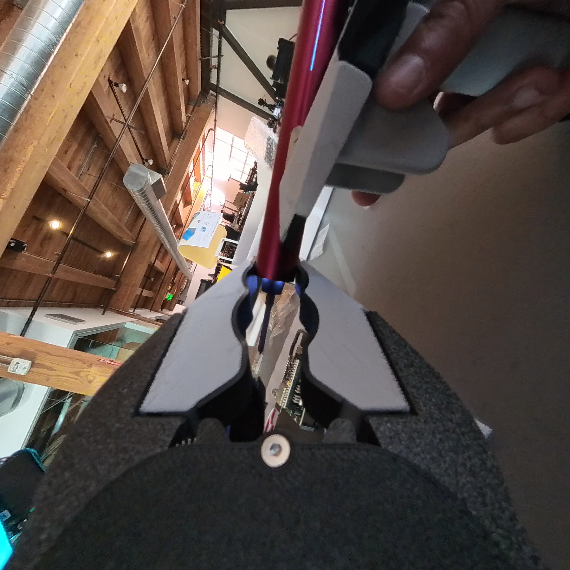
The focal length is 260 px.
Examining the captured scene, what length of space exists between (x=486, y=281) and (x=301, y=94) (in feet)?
0.474

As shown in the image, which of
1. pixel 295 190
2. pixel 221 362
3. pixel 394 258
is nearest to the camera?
pixel 221 362

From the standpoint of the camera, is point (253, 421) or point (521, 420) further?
point (253, 421)

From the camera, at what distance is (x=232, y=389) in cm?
6.8

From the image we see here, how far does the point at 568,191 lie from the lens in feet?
0.431

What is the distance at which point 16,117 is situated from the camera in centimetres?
201.6

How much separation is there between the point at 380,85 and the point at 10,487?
0.343 meters

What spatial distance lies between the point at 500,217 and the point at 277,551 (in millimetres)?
197

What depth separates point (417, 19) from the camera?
0.302ft

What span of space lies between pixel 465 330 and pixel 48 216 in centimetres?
518.6

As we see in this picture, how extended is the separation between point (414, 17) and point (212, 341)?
13.3 centimetres

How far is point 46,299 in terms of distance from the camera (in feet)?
14.434

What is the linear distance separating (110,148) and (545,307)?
6017mm

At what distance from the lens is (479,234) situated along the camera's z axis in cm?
16.9

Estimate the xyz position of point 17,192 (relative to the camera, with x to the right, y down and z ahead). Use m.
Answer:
(-2.449, -0.843, 2.282)

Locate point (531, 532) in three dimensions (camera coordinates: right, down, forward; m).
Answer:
(0.096, 0.097, 0.103)

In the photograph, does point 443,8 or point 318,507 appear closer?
point 318,507

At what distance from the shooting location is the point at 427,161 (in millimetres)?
102

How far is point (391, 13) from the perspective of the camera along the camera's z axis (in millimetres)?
80

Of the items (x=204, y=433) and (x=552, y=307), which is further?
(x=552, y=307)

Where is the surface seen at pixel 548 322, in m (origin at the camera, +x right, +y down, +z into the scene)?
(0.121, 0.017, 0.121)

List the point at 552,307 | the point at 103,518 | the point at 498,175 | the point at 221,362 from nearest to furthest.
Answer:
the point at 103,518, the point at 221,362, the point at 552,307, the point at 498,175

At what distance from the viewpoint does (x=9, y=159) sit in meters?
2.207
